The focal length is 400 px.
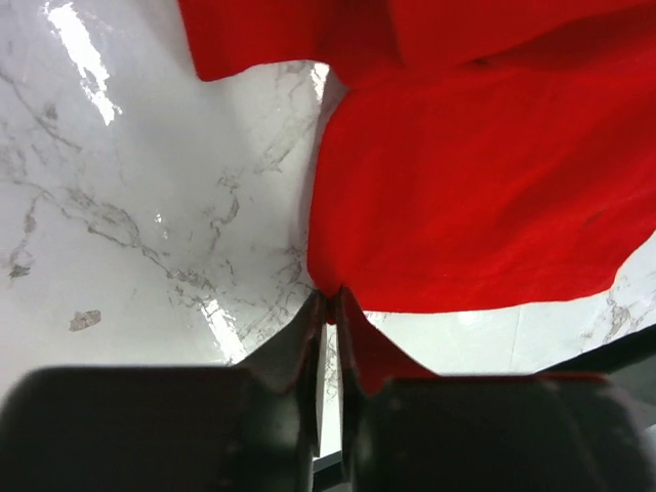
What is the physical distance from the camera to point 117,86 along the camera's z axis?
0.312 feet

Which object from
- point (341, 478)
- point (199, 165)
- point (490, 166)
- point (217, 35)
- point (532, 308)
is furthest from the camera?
point (341, 478)

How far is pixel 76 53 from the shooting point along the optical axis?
0.292 ft

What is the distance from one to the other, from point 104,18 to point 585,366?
299 millimetres

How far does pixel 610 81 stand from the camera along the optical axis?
5.12 inches

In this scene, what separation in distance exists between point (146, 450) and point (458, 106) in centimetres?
12.0

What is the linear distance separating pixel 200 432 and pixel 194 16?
0.295 feet

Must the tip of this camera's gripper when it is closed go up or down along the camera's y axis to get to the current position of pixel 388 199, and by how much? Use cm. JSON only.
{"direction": "up", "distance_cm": 3.5}

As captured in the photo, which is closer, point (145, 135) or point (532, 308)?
point (145, 135)

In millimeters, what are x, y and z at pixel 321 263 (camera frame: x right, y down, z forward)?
(-4, 6, 140)

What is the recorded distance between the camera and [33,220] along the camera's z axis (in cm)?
10.6

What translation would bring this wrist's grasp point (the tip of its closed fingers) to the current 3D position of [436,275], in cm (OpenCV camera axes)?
(4.3, -0.8, 1.2)

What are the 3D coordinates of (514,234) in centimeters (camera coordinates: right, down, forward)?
(7.0, -0.5, 15.6)

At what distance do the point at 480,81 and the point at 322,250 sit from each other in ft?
0.233

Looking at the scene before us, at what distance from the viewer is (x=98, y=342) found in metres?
0.134

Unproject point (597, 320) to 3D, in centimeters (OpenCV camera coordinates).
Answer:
(14.9, 4.1, 22.4)

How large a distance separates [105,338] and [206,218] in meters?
0.056

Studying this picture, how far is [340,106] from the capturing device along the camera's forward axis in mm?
112

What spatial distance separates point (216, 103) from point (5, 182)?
2.21 inches

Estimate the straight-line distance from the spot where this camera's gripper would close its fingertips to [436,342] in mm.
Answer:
70

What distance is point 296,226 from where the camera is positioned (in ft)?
0.431

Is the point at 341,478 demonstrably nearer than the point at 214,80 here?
No

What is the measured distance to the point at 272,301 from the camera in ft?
0.479

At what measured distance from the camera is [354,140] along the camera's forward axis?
0.390ft

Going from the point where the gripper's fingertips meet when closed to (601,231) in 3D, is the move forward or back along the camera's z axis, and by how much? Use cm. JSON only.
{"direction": "forward", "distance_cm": 2.6}

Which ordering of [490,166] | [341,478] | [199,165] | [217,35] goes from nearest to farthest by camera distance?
1. [217,35]
2. [199,165]
3. [490,166]
4. [341,478]

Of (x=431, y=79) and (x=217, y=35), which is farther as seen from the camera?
(x=431, y=79)
